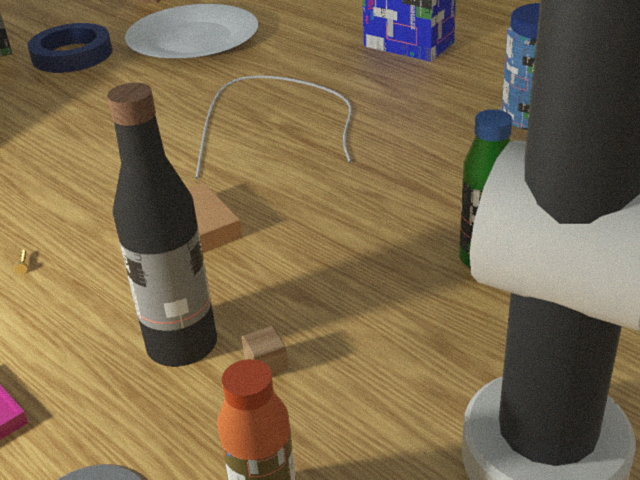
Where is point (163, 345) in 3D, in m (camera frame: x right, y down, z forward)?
(-0.124, 0.084, 0.690)

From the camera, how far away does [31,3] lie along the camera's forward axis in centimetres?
137.6

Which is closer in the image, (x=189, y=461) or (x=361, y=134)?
(x=189, y=461)

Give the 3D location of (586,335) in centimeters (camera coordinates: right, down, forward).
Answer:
(15.1, 5.4, 49.3)

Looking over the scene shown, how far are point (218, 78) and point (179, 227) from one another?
0.53 metres

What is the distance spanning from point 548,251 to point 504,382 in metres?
0.14

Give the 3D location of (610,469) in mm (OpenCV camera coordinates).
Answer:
(186, 147, 556)

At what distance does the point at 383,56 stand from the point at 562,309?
72.1 cm

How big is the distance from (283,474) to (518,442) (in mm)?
154

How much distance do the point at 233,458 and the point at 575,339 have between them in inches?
8.58

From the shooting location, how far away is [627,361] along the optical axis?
67.9 cm

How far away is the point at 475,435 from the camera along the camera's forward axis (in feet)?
1.92

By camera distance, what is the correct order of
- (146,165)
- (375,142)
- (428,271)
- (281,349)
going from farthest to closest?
(375,142) → (428,271) → (281,349) → (146,165)

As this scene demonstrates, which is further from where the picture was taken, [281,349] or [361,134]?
[361,134]

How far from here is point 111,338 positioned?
2.411 feet

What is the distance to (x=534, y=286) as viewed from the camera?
0.47 meters

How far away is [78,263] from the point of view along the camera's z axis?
32.36 inches

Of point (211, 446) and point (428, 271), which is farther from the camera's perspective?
point (428, 271)

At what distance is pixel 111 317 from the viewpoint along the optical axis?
75.7 cm

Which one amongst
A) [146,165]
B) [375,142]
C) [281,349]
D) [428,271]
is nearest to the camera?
[146,165]

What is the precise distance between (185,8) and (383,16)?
0.33m

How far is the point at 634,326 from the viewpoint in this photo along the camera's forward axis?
464mm

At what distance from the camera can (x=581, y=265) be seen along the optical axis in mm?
450
